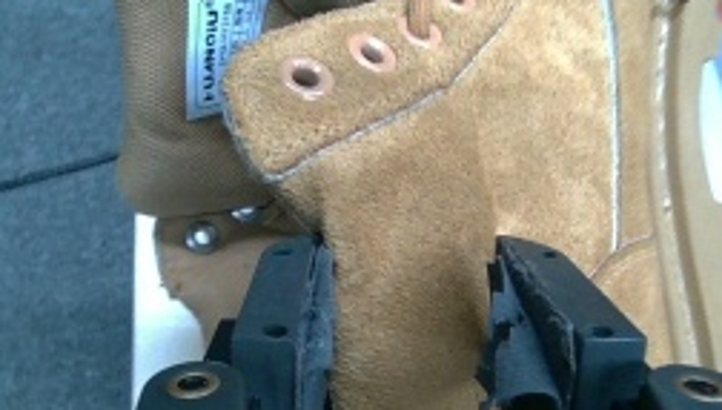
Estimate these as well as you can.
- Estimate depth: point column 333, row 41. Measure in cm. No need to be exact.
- Close to 12 centimeters.
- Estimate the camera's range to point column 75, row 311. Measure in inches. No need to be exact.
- The depth is 32 inches.
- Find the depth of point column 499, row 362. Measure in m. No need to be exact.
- The depth is 0.08 meters.
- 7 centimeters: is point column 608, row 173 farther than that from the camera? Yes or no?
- yes
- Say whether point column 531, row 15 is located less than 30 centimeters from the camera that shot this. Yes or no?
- yes
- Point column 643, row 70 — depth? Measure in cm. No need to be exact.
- The depth is 19 centimeters.
